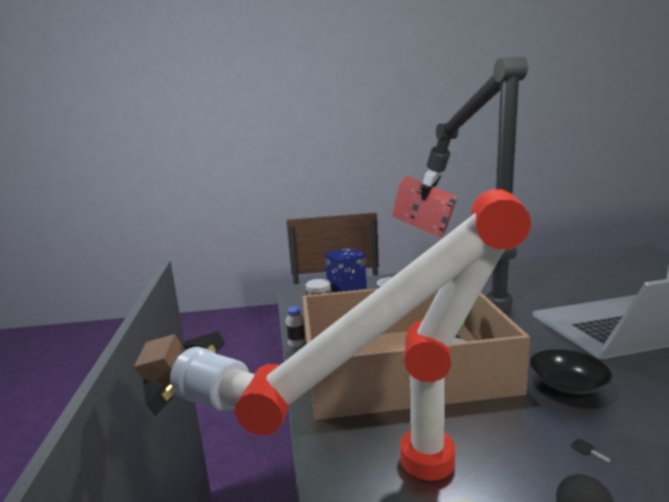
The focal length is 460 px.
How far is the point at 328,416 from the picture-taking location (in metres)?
0.83

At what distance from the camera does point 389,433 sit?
77.9 cm

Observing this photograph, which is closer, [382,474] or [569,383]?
[382,474]

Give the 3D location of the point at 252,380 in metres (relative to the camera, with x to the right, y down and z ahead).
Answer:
(-0.108, 0.170, 0.603)

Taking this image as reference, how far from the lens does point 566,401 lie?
83.3 centimetres

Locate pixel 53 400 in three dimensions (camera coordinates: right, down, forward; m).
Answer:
(-1.423, 0.755, 2.317)

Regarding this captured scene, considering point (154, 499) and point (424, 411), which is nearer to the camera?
point (424, 411)

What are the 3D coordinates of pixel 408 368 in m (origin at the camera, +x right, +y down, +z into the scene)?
(0.102, 0.162, 0.631)

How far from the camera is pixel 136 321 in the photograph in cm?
102.0

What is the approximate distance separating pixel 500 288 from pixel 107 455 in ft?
3.13

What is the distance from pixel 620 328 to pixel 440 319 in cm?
50.5

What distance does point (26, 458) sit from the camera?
6.278 ft

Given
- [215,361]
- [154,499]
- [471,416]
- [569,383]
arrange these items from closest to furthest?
[215,361] → [471,416] → [569,383] → [154,499]

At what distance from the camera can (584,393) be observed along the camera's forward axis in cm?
82.9

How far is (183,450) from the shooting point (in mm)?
1329

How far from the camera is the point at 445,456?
2.205 feet

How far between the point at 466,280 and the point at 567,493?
0.29 meters

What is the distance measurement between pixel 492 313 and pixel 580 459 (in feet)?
1.06

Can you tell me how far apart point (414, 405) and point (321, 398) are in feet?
0.68

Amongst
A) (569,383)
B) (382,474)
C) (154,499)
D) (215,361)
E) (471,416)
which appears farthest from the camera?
(154,499)

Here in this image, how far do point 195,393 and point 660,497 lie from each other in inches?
25.72

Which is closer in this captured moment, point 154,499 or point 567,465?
point 567,465

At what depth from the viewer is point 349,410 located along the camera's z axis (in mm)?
828
